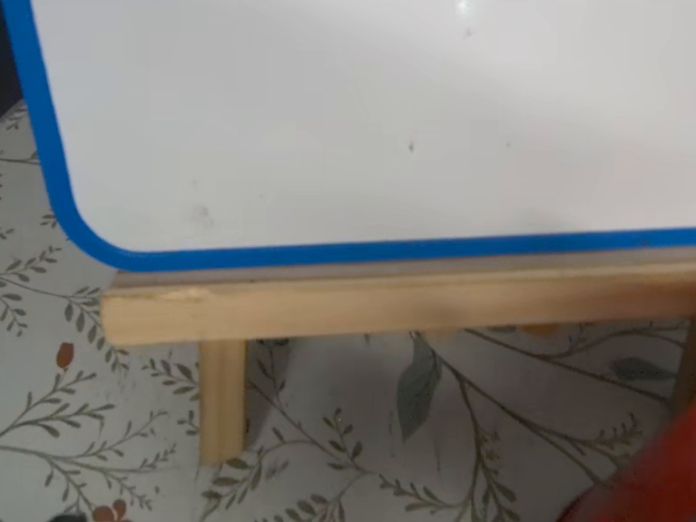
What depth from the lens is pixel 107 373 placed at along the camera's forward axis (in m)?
0.246

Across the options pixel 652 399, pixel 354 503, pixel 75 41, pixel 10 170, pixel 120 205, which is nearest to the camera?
pixel 75 41

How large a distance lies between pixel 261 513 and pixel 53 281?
0.127m

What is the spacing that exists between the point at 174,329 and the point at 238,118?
0.175 feet

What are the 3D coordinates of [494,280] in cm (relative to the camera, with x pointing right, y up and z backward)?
(3.9, -0.4, -16.2)

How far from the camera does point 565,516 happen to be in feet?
0.692

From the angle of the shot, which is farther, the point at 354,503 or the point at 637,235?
the point at 354,503

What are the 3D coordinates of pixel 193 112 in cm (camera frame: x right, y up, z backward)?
(-3.7, 3.4, -14.7)

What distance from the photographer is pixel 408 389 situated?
0.244 metres

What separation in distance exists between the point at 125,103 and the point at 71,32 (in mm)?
18

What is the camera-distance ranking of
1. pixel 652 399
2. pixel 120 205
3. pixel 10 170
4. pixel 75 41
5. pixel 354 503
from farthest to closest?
pixel 10 170
pixel 652 399
pixel 354 503
pixel 120 205
pixel 75 41

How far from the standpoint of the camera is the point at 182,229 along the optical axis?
0.164 meters

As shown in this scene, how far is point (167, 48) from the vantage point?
139mm

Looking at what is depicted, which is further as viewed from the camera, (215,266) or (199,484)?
(199,484)

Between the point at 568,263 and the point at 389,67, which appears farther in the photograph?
the point at 568,263

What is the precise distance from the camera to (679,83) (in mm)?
152

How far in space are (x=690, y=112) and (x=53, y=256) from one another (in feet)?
0.818

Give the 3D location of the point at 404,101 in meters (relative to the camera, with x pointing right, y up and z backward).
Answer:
(0.014, 0.038, -0.150)

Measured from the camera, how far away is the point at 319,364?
0.816ft

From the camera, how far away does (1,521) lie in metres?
0.218

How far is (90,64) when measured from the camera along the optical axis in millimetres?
140

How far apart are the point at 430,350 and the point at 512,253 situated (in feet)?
0.281

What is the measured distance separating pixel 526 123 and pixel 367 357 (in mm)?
124
